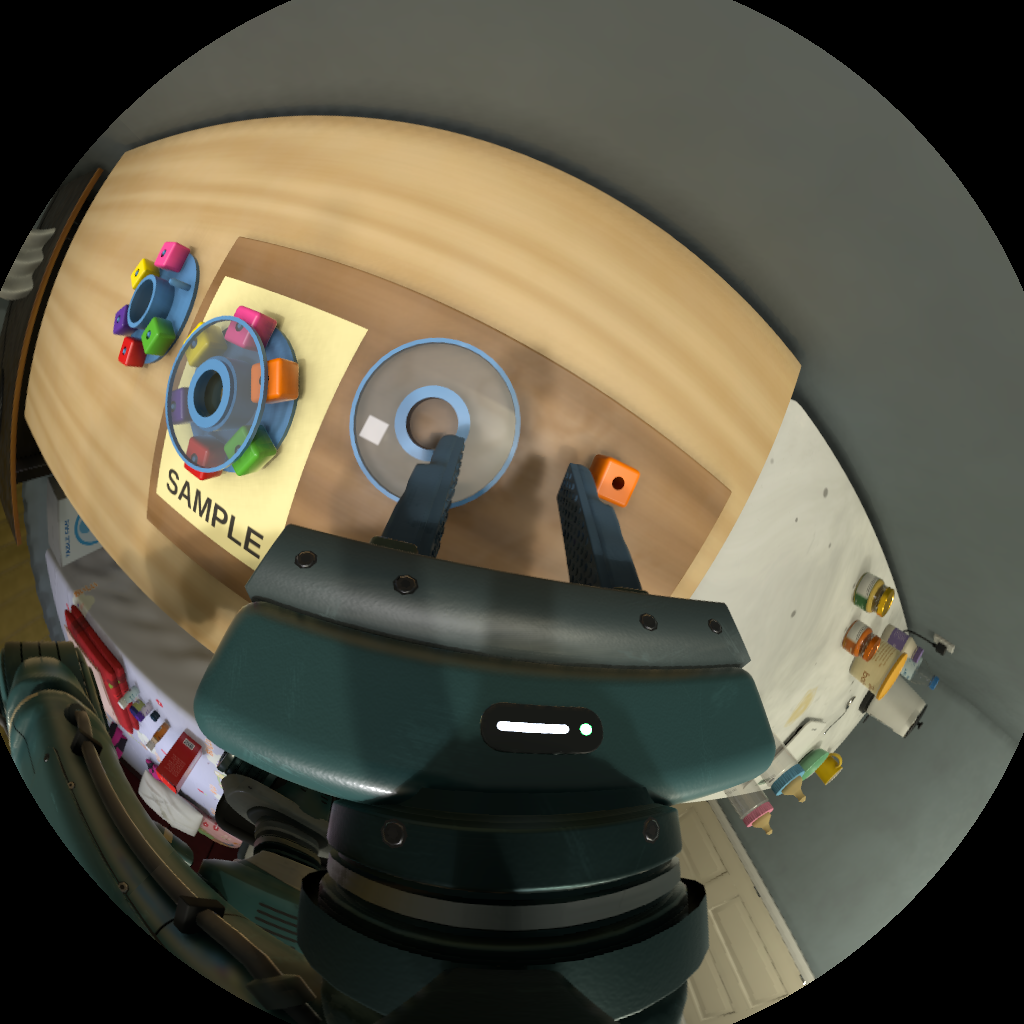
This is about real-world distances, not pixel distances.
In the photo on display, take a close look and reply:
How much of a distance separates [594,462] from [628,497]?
0.030m

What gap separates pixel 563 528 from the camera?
13.8 cm

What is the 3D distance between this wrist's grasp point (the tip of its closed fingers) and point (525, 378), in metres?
0.069

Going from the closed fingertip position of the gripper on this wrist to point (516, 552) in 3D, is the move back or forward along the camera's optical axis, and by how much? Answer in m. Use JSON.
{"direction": "forward", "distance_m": 0.062}

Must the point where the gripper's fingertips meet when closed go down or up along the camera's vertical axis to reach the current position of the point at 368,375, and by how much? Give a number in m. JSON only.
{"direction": "up", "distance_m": 0.058}

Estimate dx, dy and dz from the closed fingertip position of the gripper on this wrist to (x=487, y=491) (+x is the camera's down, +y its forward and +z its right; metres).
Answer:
(0.007, 0.051, -0.015)

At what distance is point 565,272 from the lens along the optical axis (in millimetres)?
179

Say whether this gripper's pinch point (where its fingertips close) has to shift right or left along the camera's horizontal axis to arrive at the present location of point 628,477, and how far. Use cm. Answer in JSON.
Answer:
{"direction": "right", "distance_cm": 6.6}

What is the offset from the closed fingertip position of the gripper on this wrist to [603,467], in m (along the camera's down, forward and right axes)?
(-0.005, 0.030, 0.050)

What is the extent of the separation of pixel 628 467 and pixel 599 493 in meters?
0.023

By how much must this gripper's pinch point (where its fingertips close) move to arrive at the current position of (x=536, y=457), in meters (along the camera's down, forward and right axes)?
(-0.013, 0.048, 0.014)

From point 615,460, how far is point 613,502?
0.95 inches

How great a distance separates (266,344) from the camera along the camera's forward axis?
15.7 cm

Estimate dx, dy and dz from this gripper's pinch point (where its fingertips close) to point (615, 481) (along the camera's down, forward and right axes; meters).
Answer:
(0.001, 0.045, 0.062)

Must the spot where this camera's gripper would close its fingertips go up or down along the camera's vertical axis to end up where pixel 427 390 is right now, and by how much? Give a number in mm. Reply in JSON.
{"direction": "up", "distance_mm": 47}

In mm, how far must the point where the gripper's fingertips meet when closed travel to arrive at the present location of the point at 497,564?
83

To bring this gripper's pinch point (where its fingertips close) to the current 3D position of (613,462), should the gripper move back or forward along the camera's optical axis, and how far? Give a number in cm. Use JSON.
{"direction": "forward", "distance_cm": 2.8}

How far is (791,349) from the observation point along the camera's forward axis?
20.9 cm

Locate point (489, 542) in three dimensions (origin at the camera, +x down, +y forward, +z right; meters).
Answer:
(0.019, 0.210, -0.014)

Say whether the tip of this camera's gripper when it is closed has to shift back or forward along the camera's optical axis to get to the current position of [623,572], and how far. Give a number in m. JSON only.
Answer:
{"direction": "back", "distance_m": 0.056}
